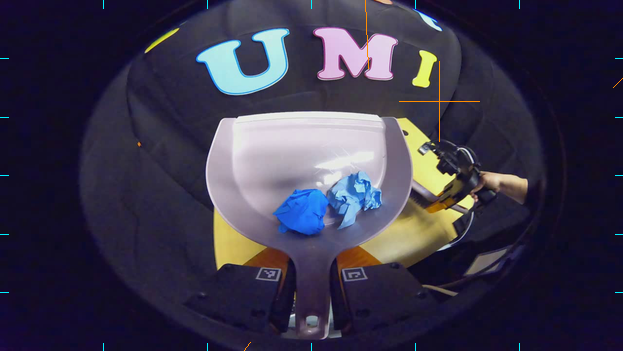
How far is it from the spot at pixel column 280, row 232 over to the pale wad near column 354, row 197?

approximately 7.9 cm

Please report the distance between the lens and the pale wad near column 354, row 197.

approximately 14.7 cm

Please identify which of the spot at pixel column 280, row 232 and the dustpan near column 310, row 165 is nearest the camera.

the spot at pixel column 280, row 232

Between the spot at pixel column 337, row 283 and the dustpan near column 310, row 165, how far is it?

approximately 12.4 cm

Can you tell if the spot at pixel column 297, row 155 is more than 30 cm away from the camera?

no

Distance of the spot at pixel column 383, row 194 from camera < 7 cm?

no

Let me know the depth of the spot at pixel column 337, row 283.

approximately 6.8 cm

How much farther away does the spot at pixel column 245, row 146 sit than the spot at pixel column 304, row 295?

approximately 7.9 cm

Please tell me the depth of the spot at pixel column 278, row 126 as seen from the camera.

approximately 15.6 cm

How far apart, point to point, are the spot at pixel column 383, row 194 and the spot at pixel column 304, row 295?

approximately 12.6 cm

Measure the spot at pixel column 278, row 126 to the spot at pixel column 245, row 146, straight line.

approximately 4.5 cm

